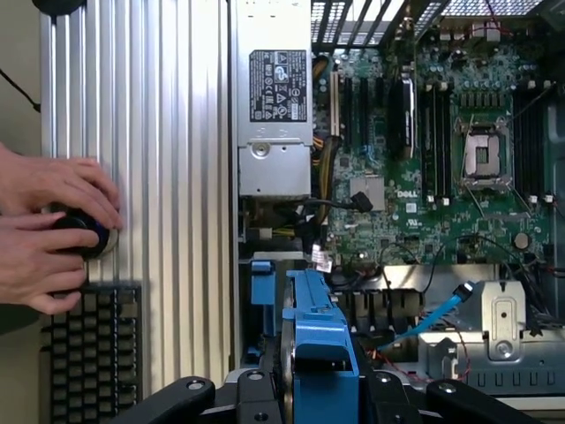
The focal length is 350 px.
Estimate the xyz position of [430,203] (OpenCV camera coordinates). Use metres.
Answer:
(0.196, -0.017, 0.457)

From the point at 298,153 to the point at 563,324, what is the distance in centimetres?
36.5

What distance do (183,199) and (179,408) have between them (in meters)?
0.41

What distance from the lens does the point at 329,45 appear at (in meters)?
0.45

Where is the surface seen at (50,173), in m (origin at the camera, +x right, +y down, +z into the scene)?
(-0.279, -0.051, 0.415)

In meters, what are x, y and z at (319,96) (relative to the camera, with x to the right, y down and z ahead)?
(0.049, -0.156, 0.453)

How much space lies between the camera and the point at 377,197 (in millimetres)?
448

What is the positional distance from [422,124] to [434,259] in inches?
6.99

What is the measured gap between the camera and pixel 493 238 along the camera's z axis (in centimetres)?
46.0

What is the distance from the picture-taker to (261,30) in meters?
0.31

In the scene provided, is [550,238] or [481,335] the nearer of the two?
[481,335]

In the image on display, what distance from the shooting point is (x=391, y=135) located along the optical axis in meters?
0.43

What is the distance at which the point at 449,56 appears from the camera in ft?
1.50

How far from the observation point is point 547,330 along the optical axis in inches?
14.85

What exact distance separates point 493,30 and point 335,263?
35.5 centimetres

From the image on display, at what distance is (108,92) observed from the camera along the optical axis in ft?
1.56

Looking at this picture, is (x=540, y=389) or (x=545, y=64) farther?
(x=545, y=64)

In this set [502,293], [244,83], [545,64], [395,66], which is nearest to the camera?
[244,83]

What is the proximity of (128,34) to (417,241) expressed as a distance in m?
0.48

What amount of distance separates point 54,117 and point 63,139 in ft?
0.11

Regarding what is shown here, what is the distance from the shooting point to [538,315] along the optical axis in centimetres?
42.6

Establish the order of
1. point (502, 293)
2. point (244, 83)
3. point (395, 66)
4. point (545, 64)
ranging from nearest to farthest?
point (244, 83), point (502, 293), point (395, 66), point (545, 64)

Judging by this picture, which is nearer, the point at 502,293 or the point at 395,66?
the point at 502,293
